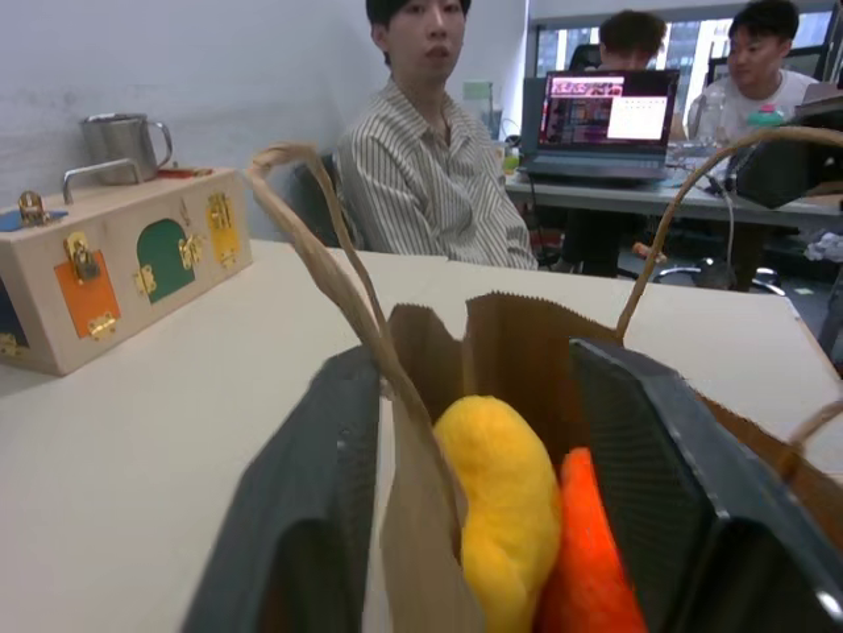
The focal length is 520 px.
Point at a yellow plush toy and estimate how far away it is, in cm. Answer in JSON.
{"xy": [502, 464], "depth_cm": 19.2}
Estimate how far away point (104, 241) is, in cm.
58.9
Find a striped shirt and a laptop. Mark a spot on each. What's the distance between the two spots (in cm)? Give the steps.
Striped shirt: pixel (419, 197), depth ≈ 98.9 cm
Laptop: pixel (603, 119), depth ≈ 131.1 cm
Offset across the image ≈ 53.7 cm
Depth offset = 131.1 − 98.9 = 32.2 cm
Straight-line distance = √(offset across the image² + depth offset²) = √(53.7² + 32.2²) = 62.6 cm
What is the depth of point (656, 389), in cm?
7.3
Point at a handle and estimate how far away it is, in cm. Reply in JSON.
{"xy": [124, 164], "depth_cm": 74.5}
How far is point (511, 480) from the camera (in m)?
0.189
